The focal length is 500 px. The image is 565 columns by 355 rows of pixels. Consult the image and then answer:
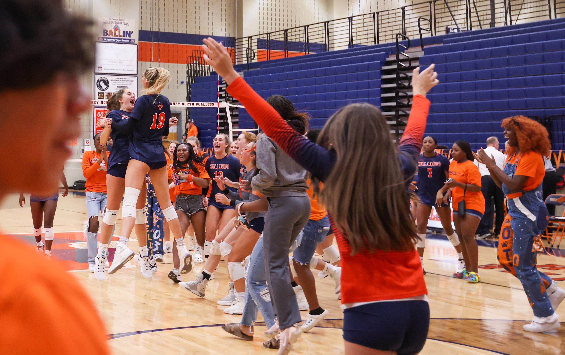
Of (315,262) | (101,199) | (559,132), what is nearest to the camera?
(315,262)

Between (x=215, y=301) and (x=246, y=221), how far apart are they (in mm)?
1535

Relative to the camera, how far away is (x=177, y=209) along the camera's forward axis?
6.77 m

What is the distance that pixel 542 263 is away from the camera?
23.3 feet

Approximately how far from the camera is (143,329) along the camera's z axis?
423cm

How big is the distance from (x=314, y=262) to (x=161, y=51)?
55.3ft

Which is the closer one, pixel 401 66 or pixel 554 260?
pixel 554 260

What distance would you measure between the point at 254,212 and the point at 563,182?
7.64 m

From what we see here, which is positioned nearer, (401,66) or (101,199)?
(101,199)

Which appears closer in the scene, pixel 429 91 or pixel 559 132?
pixel 559 132

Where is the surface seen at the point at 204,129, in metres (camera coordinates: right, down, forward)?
(-2.85, -1.76, 18.30)

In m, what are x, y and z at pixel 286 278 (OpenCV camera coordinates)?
(0.03, 0.69, 3.40)

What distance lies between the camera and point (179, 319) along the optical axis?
456cm

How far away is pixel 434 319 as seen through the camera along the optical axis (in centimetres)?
458

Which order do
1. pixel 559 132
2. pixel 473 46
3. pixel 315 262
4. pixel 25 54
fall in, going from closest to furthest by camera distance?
pixel 25 54, pixel 315 262, pixel 559 132, pixel 473 46

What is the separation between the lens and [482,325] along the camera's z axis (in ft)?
14.5

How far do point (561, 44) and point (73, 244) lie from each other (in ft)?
34.0

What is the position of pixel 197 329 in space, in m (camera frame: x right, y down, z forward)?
(-0.73, 1.31, 4.28)

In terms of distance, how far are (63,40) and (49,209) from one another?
6446mm

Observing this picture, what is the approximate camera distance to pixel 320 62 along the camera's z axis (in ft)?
50.1

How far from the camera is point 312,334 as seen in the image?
166 inches

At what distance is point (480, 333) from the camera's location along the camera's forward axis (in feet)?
13.7

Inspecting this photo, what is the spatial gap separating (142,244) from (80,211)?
828cm
